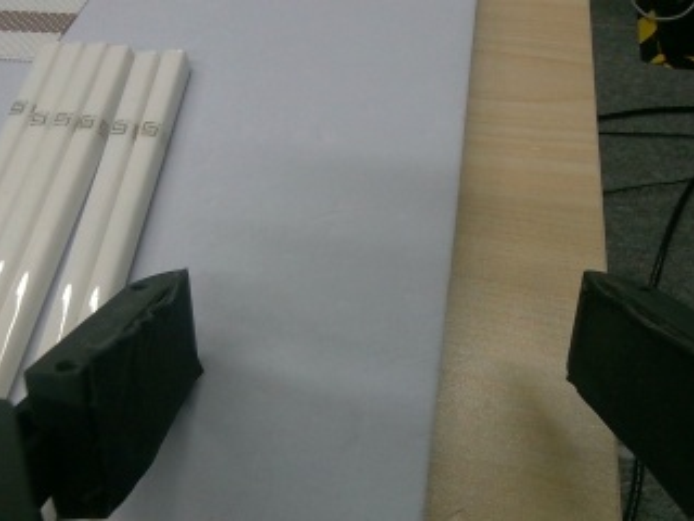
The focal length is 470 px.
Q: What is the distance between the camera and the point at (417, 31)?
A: 0.152 metres
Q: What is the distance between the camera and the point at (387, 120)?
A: 0.133 metres
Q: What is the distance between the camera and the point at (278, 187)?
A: 0.123 metres
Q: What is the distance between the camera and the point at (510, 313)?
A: 0.122 metres
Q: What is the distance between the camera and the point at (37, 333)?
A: 0.103 metres
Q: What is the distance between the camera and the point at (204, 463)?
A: 0.091 metres
